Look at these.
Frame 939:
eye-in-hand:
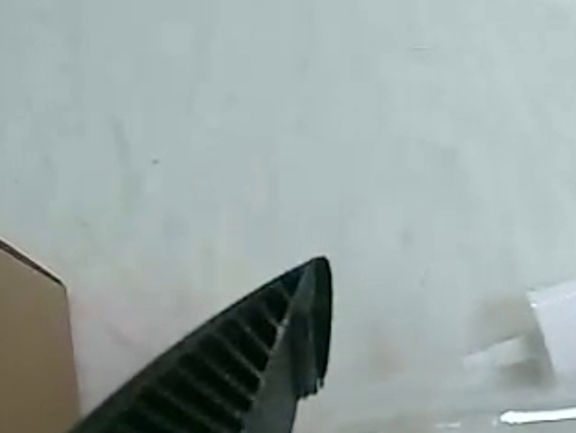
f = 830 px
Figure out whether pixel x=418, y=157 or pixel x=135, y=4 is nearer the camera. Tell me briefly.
Going with pixel x=418, y=157.
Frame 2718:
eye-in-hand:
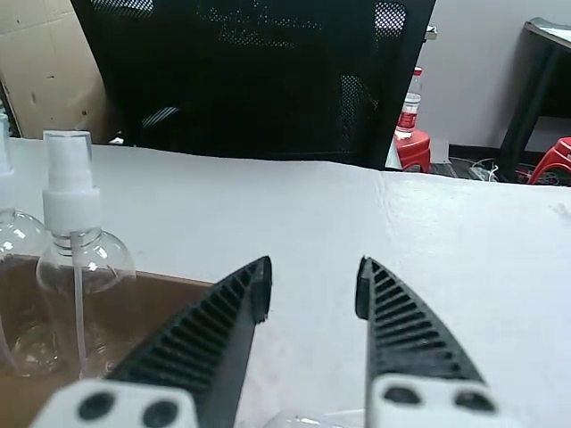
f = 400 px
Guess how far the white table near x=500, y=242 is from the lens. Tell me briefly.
It's roughly 404 millimetres from the lens.
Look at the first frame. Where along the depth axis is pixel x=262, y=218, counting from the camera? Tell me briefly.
Close to 232 millimetres.
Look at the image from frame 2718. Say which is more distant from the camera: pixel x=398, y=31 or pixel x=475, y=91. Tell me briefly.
Pixel x=475, y=91 is more distant.
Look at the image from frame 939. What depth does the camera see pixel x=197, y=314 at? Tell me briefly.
Around 224 millimetres.
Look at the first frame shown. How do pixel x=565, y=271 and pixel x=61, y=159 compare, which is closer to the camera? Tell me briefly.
Pixel x=565, y=271 sits closer.
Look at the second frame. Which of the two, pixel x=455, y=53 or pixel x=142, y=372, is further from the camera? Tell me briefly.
That would be pixel x=455, y=53.
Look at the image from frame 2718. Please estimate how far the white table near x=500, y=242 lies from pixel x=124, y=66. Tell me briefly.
Looks like 531 millimetres.
